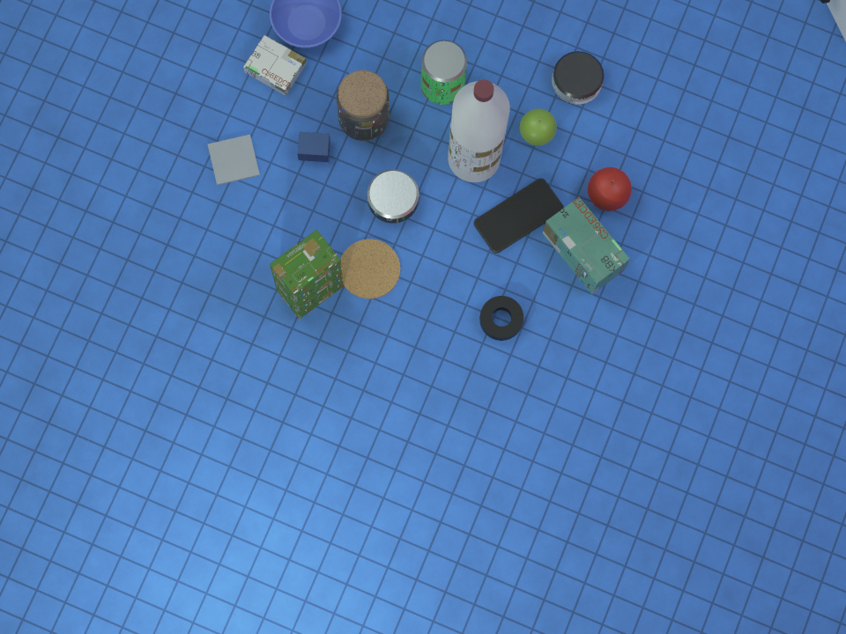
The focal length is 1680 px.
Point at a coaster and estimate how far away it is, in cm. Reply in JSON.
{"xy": [370, 269], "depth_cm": 274.7}
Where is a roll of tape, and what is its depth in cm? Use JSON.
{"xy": [506, 306], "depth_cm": 272.0}
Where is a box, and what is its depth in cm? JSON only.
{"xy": [585, 245], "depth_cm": 269.0}
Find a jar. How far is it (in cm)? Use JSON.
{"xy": [363, 105], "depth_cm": 269.5}
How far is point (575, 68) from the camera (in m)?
2.80
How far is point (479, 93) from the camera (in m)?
2.50
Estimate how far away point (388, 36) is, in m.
2.85
